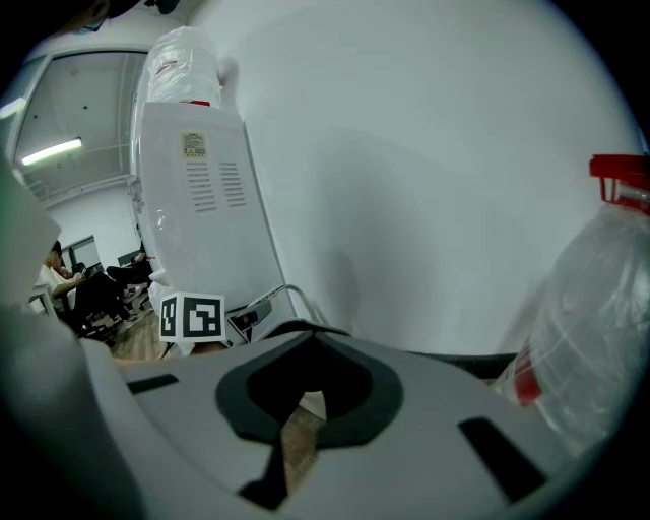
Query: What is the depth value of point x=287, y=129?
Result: It's 11.0 inches away.
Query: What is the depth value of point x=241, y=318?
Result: It's 8.9 inches away.
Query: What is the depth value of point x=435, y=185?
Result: It's 7.7 inches away.
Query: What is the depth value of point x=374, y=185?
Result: It's 9.7 inches away.
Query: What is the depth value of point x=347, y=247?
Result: It's 12.5 inches away.
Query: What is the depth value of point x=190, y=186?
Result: It's 9.6 inches away.
